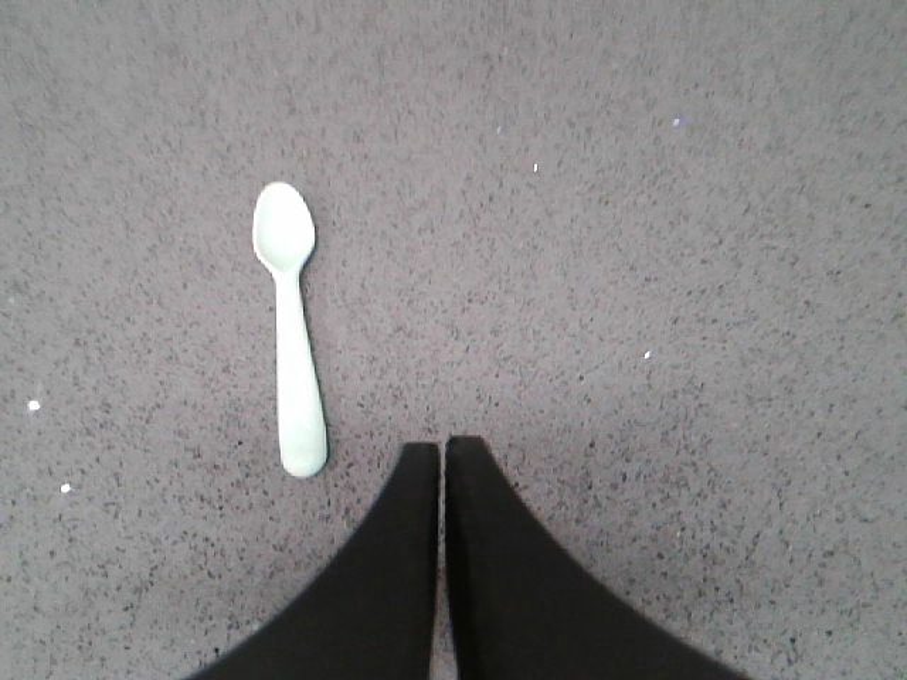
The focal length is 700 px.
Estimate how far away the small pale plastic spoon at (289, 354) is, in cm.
37.5
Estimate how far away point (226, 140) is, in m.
0.410
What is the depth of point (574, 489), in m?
0.323
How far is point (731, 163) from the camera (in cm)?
39.3
